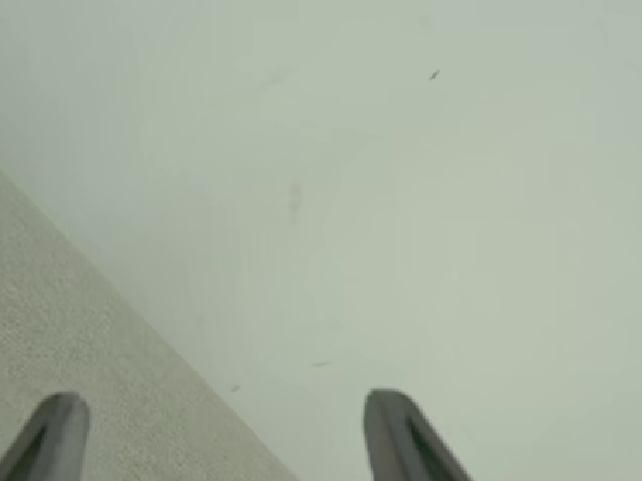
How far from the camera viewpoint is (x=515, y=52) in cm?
62.5

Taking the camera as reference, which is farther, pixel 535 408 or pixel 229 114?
pixel 535 408

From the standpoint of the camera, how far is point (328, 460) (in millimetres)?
785

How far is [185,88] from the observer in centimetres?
60.2

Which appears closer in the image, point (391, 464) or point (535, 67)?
point (391, 464)

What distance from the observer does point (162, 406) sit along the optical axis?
1.148 ft

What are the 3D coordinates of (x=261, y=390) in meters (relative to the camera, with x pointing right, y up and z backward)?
(-0.064, -0.161, -0.739)

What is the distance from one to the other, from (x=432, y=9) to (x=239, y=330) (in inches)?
13.41

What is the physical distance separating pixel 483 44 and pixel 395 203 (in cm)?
15.0

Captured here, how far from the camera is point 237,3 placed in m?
0.581

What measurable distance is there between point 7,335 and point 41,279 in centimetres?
6.0

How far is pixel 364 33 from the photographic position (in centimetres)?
60.3

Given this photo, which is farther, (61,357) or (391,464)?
(61,357)

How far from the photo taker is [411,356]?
73.6cm

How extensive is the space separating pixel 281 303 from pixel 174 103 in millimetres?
221

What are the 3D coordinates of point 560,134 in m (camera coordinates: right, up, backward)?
(0.203, 0.089, -0.658)

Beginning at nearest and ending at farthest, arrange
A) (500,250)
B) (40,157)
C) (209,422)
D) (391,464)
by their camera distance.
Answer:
(391,464), (209,422), (40,157), (500,250)

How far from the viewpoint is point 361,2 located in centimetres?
59.3

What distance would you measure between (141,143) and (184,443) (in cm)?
34.6

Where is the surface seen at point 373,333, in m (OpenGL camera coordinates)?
(0.050, -0.096, -0.721)

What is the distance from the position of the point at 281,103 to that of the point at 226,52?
0.063m

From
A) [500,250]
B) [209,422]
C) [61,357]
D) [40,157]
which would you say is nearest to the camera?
[61,357]

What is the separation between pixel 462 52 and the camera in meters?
0.620
